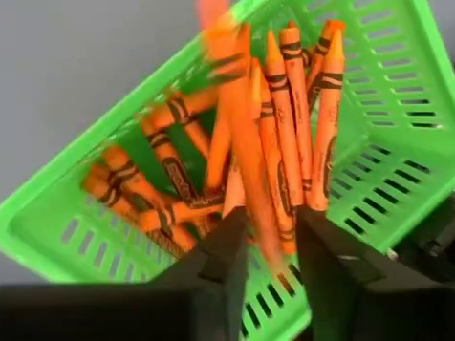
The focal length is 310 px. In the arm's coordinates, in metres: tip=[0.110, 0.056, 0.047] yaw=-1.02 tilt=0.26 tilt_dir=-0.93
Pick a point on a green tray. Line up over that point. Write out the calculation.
Green tray: pixel (410, 150)
Where the gripper would land: (259, 198)
Offset right in the picture: about 0.085 m
Offset up in the picture: about 0.010 m
Picture right, in the arm's axes = (cos(yaw), sin(yaw)) = (cos(-1.02), sin(-1.02)) = (0.523, -0.852)
Picture up, in the arm's axes = (-sin(yaw), cos(yaw)) = (0.852, 0.523)
Move = offset right * picture right + offset up * picture up = 0.085 * (0.523, -0.852) + 0.010 * (0.852, 0.523) = (0.053, -0.067) m
New position = tip + move = (0.110, 0.056) + (0.053, -0.067) = (0.163, -0.011) m
Distance to move = sqrt(0.053^2 + (-0.067)^2) = 0.085 m
Lined up before the move (within 0.02 m)? 0.085 >= 0.02, so no
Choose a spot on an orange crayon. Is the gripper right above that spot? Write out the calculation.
Orange crayon: pixel (289, 33)
Where the gripper would land: (259, 198)
Offset right in the picture: about 0.017 m
Offset up in the picture: about 0.064 m
Picture right, in the arm's axes = (cos(yaw), sin(yaw)) = (cos(-1.02), sin(-1.02)) = (0.523, -0.852)
Picture up, in the arm's axes = (-sin(yaw), cos(yaw)) = (0.852, 0.523)
Move = offset right * picture right + offset up * picture up = 0.017 * (0.523, -0.852) + 0.064 * (0.852, 0.523) = (0.063, 0.019) m
New position = tip + move = (0.110, 0.056) + (0.063, 0.019) = (0.173, 0.075) m
Distance to move = sqrt(0.063^2 + 0.019^2) = 0.066 m
Lined up (within 0.02 m)? 0.066 >= 0.02, so no
